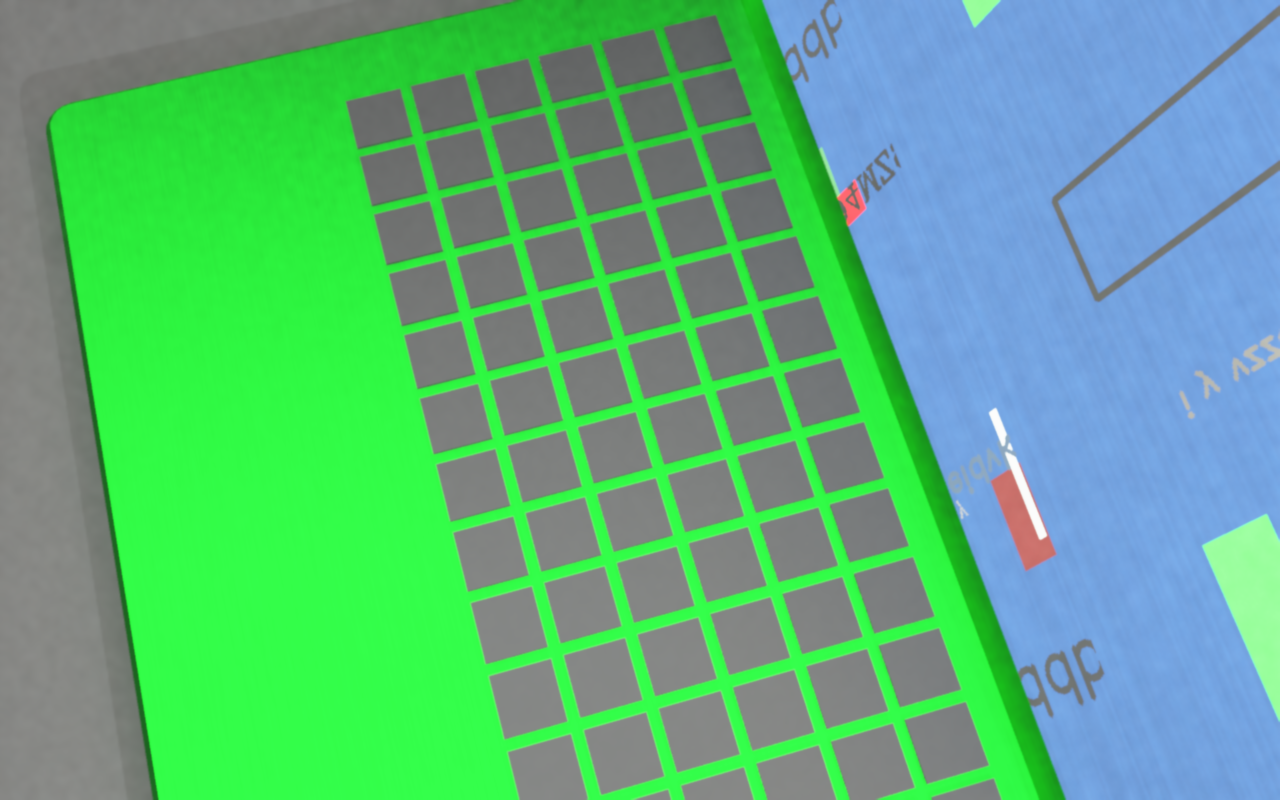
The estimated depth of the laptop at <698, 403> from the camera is 38.4 cm.
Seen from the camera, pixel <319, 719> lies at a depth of 35.4 cm.
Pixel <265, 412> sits 38.3 cm from the camera.
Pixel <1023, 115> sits 33.6 cm from the camera.
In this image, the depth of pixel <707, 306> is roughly 39.4 cm.
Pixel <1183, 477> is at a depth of 30.5 cm.
